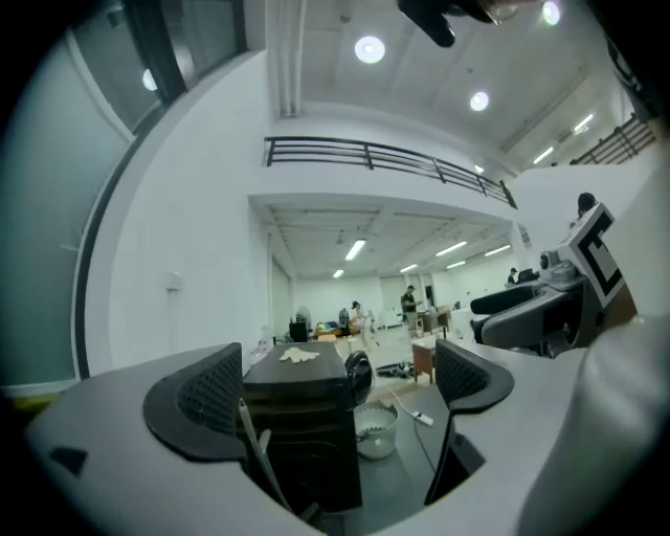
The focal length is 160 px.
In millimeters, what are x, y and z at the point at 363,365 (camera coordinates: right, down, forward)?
(193, 767, 1109)

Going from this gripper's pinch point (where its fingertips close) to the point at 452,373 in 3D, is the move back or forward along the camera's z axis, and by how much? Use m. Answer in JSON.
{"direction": "back", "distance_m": 0.029}

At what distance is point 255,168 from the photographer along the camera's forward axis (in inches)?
66.17

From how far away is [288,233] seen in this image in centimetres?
319.2

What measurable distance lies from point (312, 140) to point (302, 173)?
979mm

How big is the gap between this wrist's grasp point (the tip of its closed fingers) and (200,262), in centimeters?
112.7

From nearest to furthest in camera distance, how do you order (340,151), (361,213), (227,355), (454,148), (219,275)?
(227,355) → (219,275) → (340,151) → (361,213) → (454,148)

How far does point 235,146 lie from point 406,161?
2.642m

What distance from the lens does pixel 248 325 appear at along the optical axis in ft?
4.995

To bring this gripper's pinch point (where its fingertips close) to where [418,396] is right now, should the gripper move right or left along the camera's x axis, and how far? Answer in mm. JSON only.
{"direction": "right", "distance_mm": 811}

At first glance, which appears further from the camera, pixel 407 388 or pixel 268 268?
pixel 268 268

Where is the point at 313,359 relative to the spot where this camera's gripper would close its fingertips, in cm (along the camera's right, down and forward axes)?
(-12.5, 37.2, 55.4)

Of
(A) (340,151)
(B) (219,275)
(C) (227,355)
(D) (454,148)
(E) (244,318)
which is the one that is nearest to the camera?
(C) (227,355)

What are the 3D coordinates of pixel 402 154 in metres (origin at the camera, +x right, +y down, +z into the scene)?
(1.164, -2.081, 2.427)

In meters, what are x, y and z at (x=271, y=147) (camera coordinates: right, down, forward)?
(-1.039, -1.864, 1.987)

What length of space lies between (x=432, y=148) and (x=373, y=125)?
1.522 m

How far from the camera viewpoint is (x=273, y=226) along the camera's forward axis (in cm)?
254.8

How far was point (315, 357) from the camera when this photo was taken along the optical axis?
692 mm

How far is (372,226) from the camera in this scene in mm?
3053

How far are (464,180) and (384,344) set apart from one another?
4668 mm

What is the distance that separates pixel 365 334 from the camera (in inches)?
164.79

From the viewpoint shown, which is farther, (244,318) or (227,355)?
(244,318)

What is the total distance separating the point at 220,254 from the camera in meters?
1.059

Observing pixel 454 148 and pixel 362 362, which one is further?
pixel 454 148

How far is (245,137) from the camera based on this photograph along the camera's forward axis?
1.300 m

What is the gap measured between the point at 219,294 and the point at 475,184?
15.783 feet

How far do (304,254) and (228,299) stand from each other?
3.307 meters
